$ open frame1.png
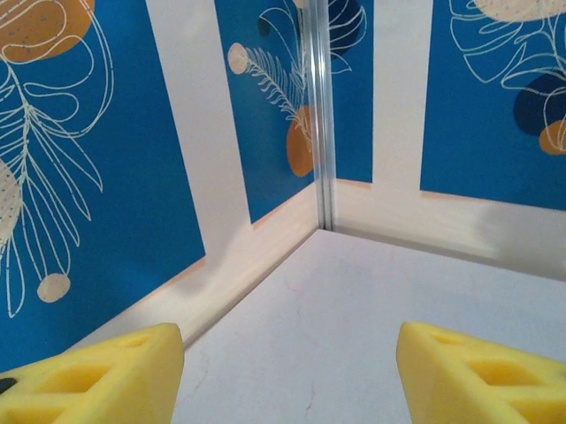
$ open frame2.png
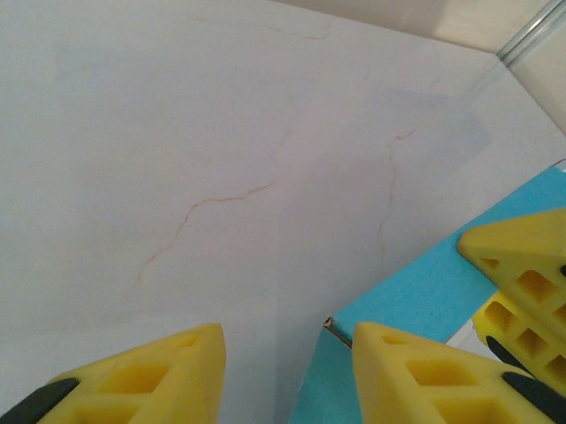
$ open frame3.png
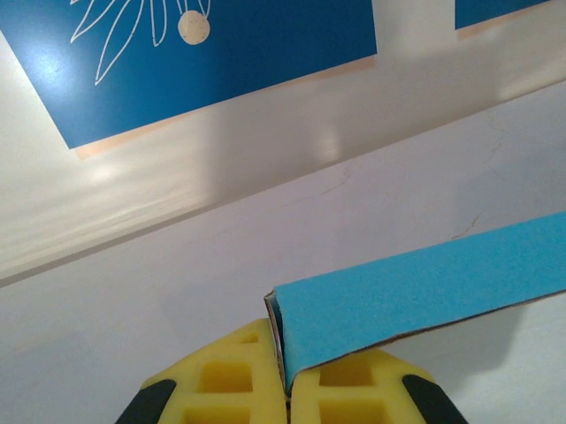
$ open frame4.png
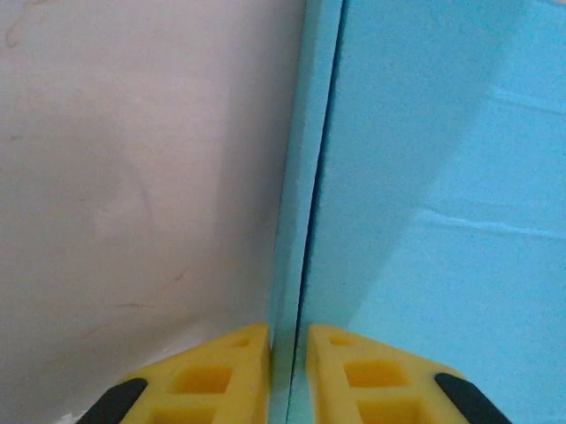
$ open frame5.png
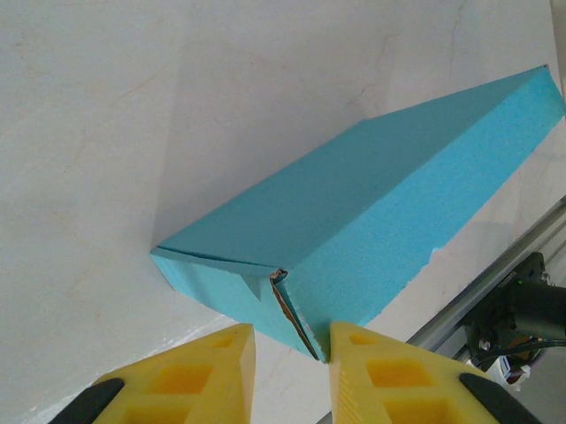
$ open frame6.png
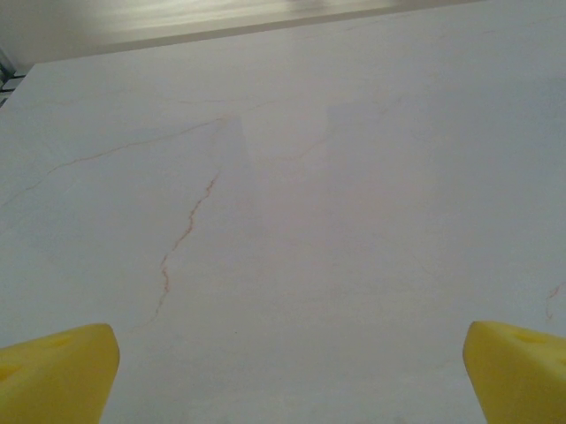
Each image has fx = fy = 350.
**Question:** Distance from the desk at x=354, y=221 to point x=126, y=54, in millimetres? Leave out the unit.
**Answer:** 318

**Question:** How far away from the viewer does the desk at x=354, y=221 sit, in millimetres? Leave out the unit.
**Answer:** 197

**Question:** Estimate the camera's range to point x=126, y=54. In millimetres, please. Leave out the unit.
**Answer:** 367

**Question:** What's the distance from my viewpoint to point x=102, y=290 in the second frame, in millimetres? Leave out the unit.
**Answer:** 190

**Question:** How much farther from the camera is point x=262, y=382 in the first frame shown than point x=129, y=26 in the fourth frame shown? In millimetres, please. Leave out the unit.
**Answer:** 439

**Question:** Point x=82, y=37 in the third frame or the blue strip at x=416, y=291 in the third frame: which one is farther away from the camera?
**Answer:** point x=82, y=37 in the third frame

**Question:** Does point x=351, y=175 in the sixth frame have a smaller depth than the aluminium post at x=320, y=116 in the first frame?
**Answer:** yes

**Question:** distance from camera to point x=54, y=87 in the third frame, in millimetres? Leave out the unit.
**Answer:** 388

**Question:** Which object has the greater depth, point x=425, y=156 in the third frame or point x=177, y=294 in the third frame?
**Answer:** point x=425, y=156 in the third frame

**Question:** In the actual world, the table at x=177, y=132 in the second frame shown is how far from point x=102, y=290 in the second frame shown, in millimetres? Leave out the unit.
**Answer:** 132

